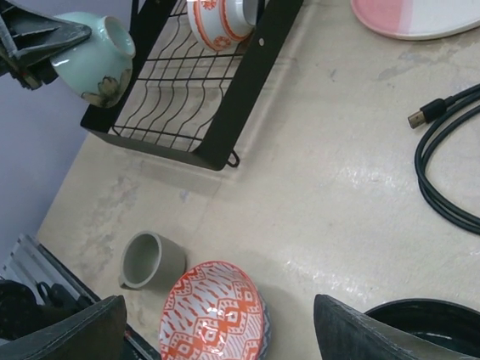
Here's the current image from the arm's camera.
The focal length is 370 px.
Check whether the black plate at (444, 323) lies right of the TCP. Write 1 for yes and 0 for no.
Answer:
1
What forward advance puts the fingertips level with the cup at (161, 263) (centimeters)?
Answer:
Around 17.3 cm forward.
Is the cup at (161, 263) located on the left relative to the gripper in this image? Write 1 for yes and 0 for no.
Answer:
1
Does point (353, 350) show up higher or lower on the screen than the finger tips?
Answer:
In the image, point (353, 350) appears lower than the finger tips.
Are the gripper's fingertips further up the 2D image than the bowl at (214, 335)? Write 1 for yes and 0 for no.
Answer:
1.
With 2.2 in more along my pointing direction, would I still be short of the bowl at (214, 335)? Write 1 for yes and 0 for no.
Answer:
1
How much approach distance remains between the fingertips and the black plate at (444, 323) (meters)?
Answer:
0.052 m forward.
